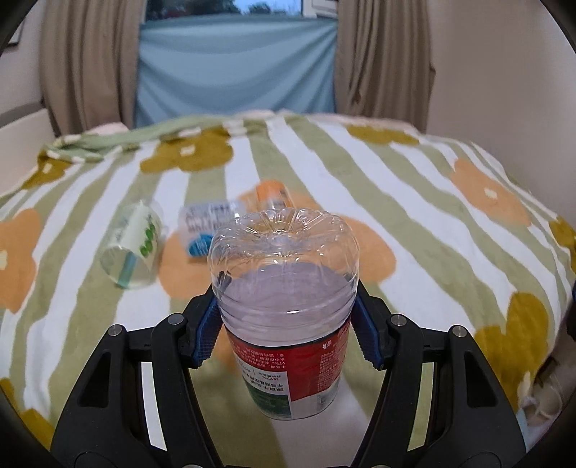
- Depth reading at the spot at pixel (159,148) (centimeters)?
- 54.1 cm.
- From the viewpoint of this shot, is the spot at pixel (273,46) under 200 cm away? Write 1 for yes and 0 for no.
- 1
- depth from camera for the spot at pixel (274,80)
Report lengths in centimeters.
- 87.0 cm.
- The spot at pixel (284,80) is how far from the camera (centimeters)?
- 88.0 cm.
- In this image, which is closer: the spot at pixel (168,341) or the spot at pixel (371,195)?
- The spot at pixel (168,341).
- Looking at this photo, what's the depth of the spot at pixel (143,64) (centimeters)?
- 67.1 cm.
